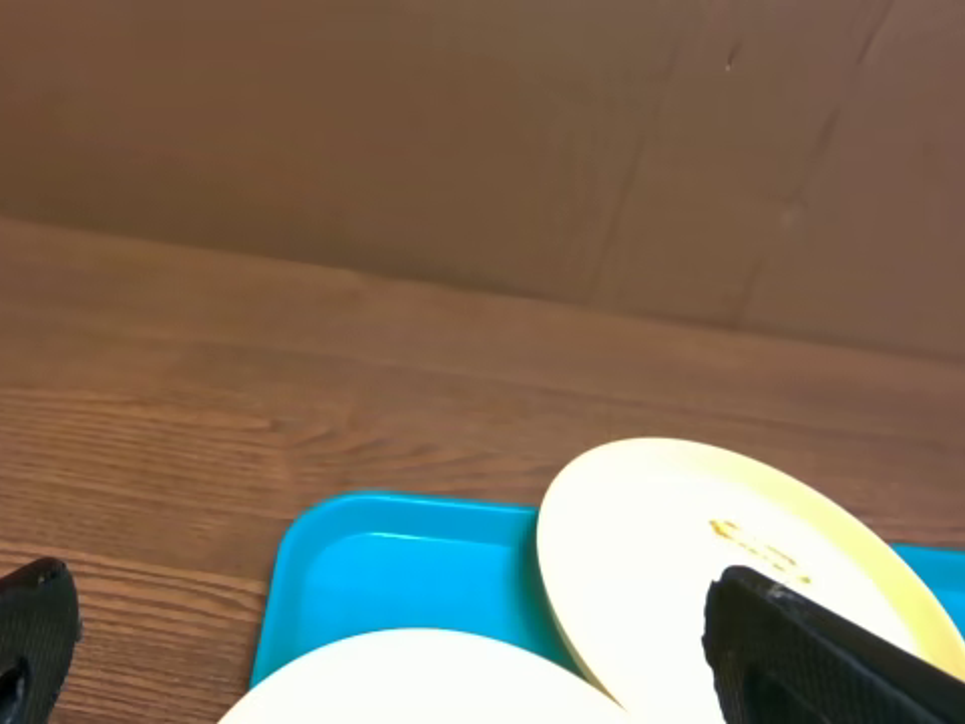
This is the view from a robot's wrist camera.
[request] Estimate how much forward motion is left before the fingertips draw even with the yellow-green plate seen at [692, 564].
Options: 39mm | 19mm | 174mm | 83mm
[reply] 174mm
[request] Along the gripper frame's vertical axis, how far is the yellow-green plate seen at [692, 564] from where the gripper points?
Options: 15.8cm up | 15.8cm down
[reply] 15.8cm down
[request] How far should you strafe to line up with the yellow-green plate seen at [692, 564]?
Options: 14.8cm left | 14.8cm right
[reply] 14.8cm right
